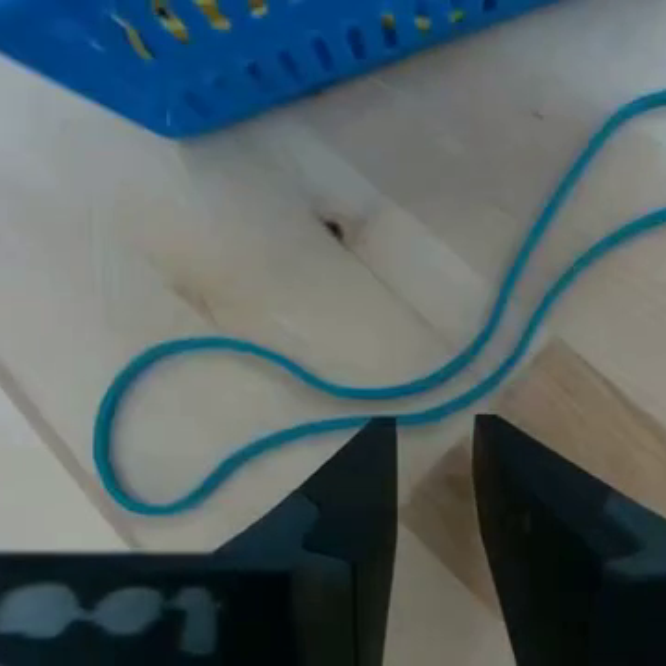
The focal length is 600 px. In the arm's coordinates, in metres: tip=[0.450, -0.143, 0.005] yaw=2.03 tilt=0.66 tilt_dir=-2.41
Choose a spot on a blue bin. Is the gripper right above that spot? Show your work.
Blue bin: pixel (189, 63)
Going straight down, the gripper lands at: (444, 446)
Offset right in the picture ≈ -0.041 m
Offset up in the picture ≈ 0.068 m
Picture right, in the arm's axes = (cos(yaw), sin(yaw)) = (cos(2.03), sin(2.03)) = (-0.443, 0.896)
Picture up, in the arm's axes = (-sin(yaw), cos(yaw)) = (-0.896, -0.443)
Move = offset right × picture right + offset up × picture up = -0.041 × (-0.443, 0.896) + 0.068 × (-0.896, -0.443) = (-0.043, -0.067) m
Target = tip + move = (0.450, -0.143) + (-0.043, -0.067) = (0.407, -0.210) m
Length of the move = √((-0.043)² + (-0.067)²) = 0.080 m
Lined up (within 0.02 m)? 0.080 ≥ 0.02, so no
